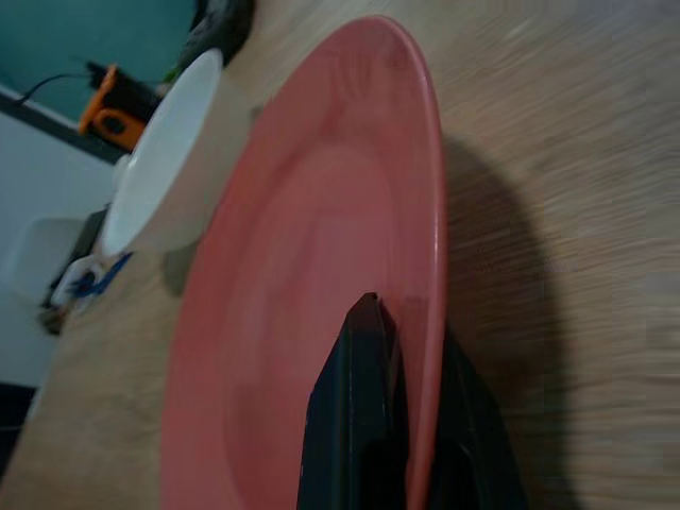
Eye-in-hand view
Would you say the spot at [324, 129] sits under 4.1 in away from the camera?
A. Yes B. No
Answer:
B. No
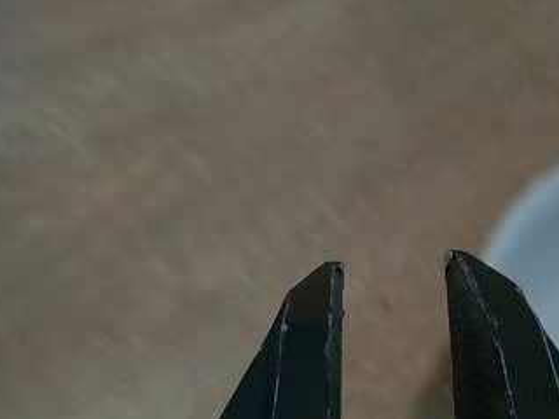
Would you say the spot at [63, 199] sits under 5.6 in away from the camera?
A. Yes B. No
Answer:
B. No
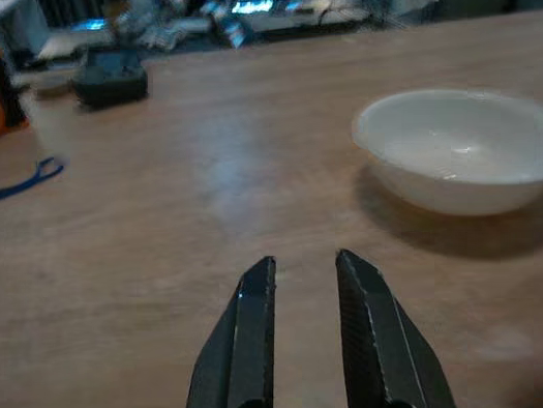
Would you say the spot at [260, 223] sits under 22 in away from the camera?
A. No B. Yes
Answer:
B. Yes
